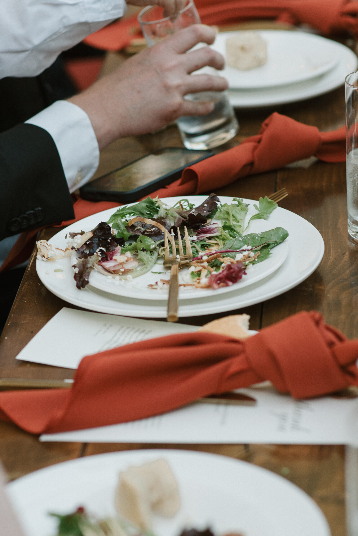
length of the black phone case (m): 0.154
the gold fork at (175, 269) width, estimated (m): 0.021
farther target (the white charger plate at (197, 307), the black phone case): black phone case
